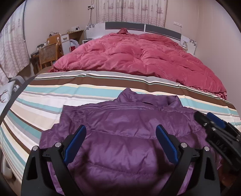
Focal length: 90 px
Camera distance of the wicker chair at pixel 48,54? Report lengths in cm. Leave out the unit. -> 92.6
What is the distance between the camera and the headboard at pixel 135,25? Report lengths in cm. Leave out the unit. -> 157.0
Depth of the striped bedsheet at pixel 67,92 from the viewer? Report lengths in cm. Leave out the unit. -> 30.8
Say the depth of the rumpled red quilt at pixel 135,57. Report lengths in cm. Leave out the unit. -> 66.0
